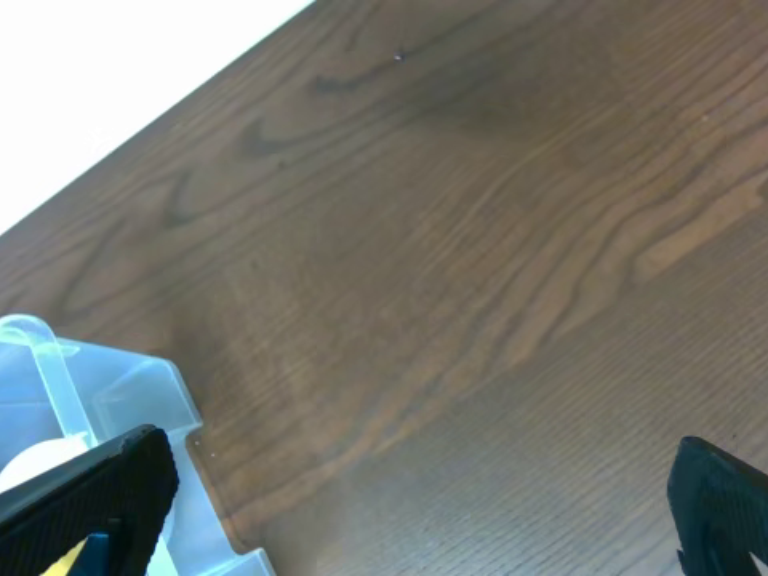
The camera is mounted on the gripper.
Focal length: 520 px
**Question:** Work out how far left or right the container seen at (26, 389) is from the claw.
**Answer:** 0.275 metres left

**Question:** Would moving the gripper 0.1 metres in its pointing direction leave it still before the container? Yes or no?
**Answer:** Yes

